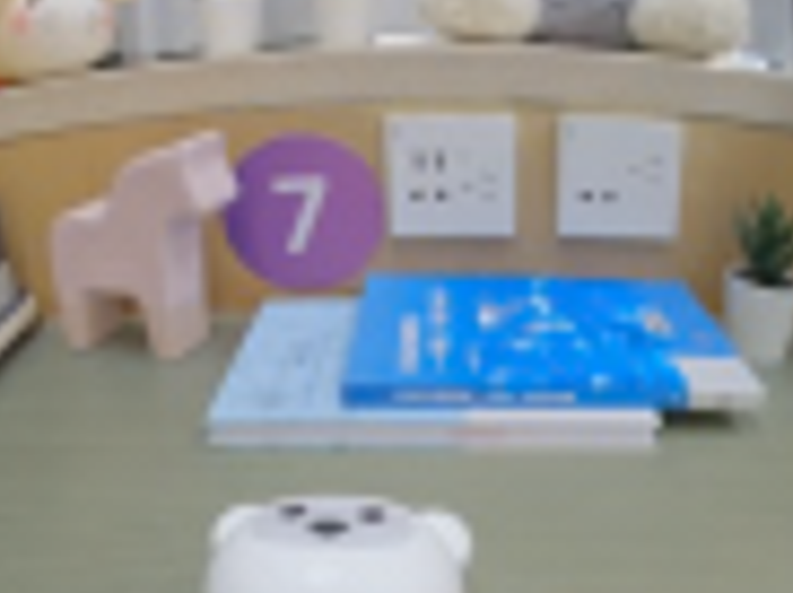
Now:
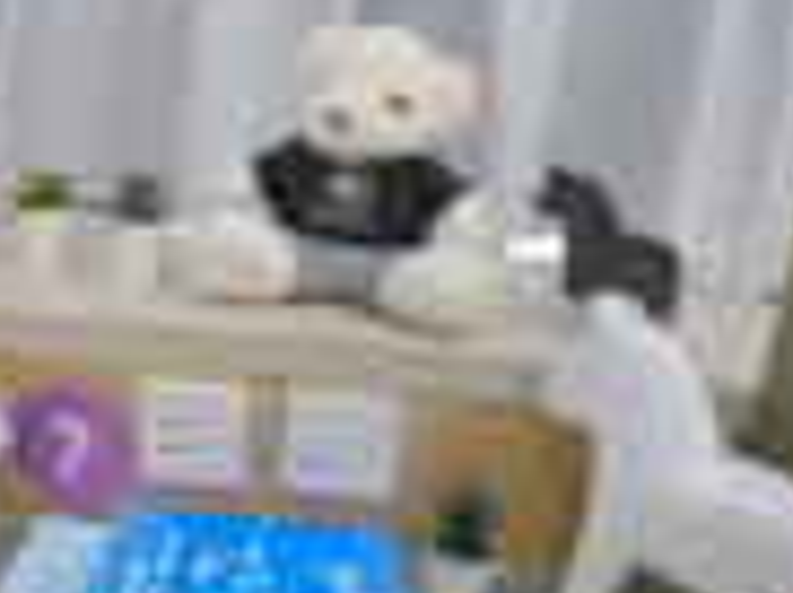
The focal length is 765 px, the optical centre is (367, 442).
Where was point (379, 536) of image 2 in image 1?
[665, 285]
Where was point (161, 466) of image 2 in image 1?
[416, 218]
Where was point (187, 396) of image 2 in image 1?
[445, 129]
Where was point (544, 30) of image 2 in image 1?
out of view
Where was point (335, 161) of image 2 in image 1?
out of view
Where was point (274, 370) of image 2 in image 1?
[540, 94]
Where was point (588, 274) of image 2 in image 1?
out of view
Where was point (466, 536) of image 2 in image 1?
[769, 268]
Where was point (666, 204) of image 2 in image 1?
out of view
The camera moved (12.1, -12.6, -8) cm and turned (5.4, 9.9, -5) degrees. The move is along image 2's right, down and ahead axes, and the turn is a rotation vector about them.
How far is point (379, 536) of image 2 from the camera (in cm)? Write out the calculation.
Match in image 1: (665, 285)
Lens distortion: too large to triangulate
Estimated depth ≈ 63.4 cm
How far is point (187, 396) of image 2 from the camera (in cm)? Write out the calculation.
Match in image 1: (445, 129)
Lens distortion: too large to triangulate
Estimated depth ≈ 57.9 cm
